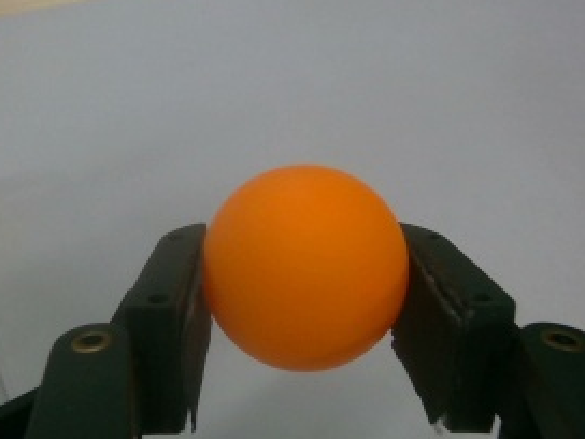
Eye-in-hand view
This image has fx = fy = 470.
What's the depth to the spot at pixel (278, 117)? The camera is 10.5 inches from the spot at pixel (278, 117).
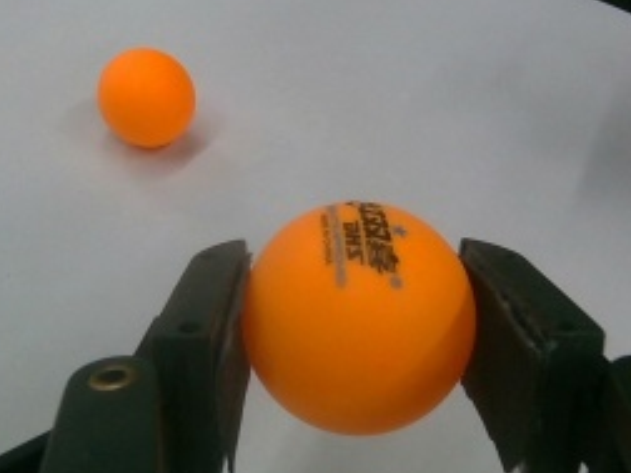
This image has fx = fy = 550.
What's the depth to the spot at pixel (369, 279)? The camera is 2.7 inches from the spot at pixel (369, 279).
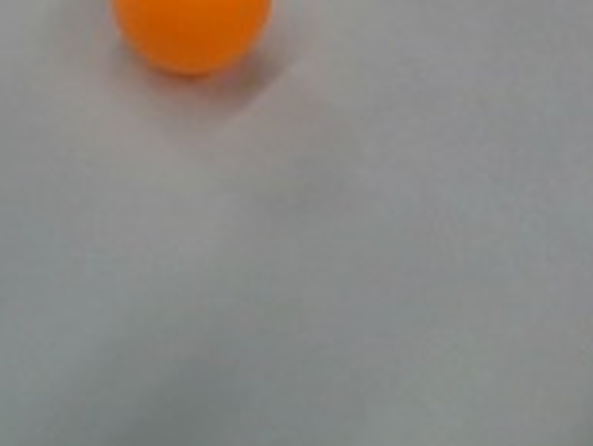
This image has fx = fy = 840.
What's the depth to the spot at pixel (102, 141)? The camera is 7.9 inches from the spot at pixel (102, 141).
